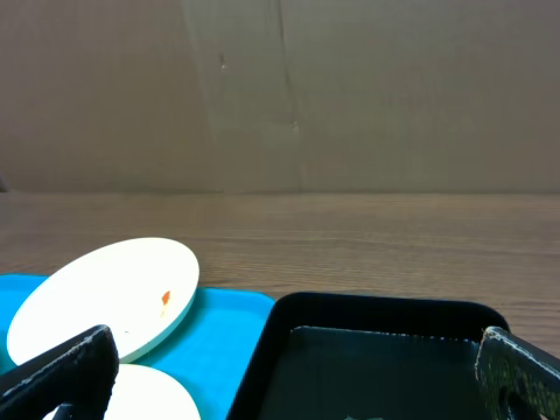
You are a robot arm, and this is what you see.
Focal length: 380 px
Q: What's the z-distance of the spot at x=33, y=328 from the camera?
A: 38 cm.
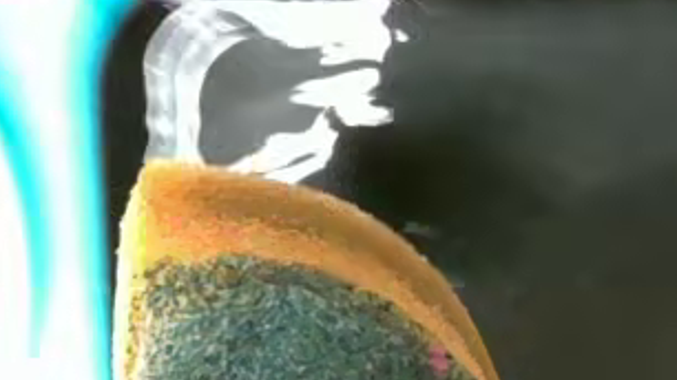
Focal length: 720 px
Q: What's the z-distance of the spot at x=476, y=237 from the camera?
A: 19 cm.
